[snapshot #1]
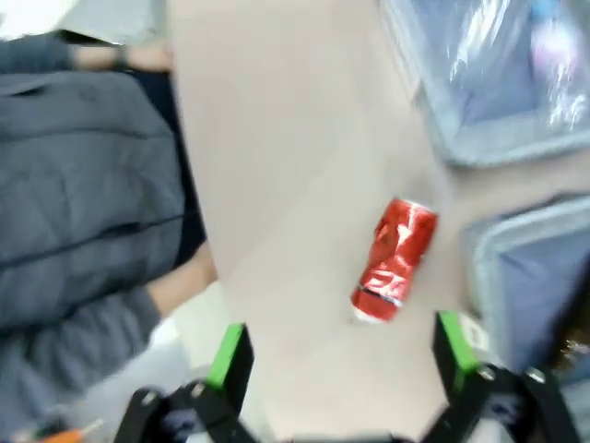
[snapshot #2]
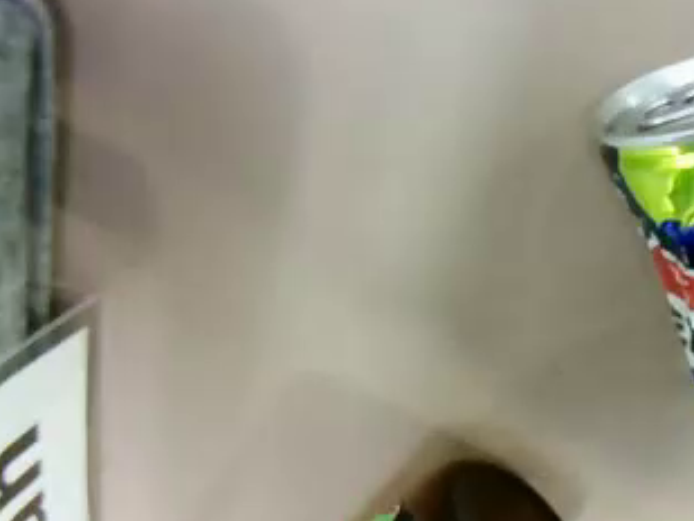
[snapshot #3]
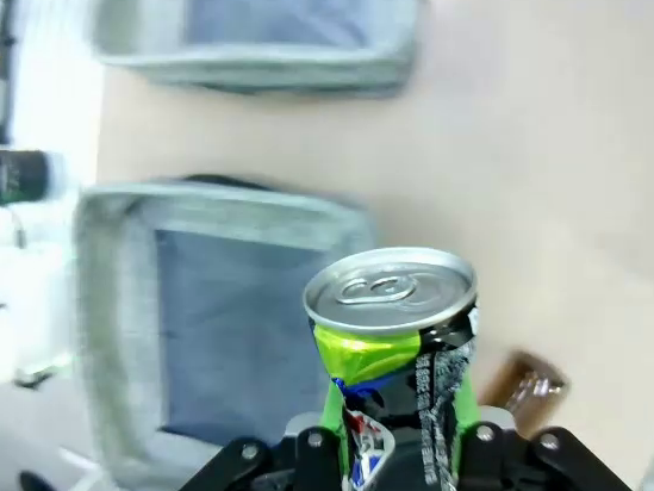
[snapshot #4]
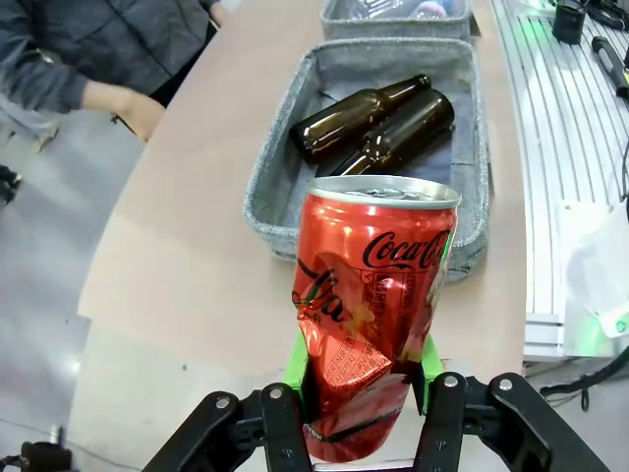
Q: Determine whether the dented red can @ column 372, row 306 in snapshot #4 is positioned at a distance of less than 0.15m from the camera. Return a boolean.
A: True
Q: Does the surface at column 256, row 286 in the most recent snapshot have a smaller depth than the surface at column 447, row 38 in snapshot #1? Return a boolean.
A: False
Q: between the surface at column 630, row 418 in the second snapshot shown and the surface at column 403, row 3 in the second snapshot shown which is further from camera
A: The surface at column 630, row 418 in the second snapshot shown
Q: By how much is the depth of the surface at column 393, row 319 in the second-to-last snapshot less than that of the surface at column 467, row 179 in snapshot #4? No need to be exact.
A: 0.25m
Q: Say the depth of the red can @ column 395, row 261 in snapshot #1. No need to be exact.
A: 0.31m
